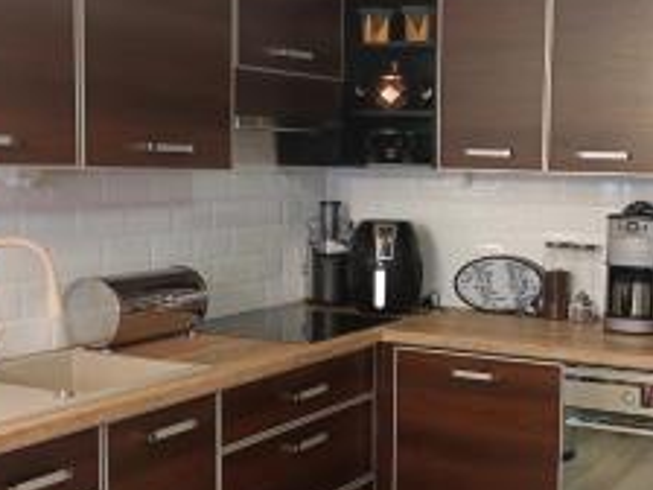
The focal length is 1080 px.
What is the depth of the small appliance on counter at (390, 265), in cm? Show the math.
Edges: (385, 219), (385, 312)
Physical size ≈ 33.0 cm
Apparent size = 312 - 219 = 93 px
Distance from the camera = focal length × physical size / apparent size = 1080 × 33.0 / 93 = 383.2 cm
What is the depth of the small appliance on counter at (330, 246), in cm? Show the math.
Edges: (332, 199), (327, 305)
Physical size ≈ 37.9 cm
Apparent size = √((332 - 327)² + (305 - 199)²) = 106 px
Distance from the camera = focal length × physical size / apparent size = 1080 × 37.9 / 106 = 386.2 cm
